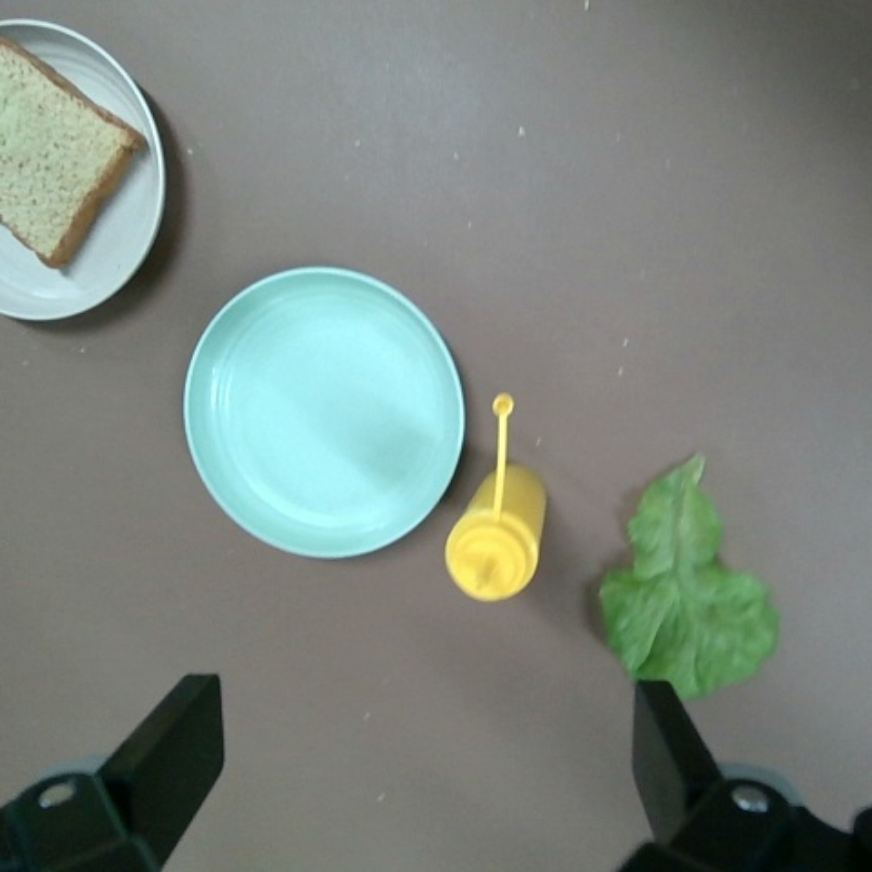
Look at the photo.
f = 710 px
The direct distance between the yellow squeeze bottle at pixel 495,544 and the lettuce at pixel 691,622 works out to 21 cm.
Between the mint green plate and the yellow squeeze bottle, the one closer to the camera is the yellow squeeze bottle.
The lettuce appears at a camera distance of 49 cm.
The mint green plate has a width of 20 cm.
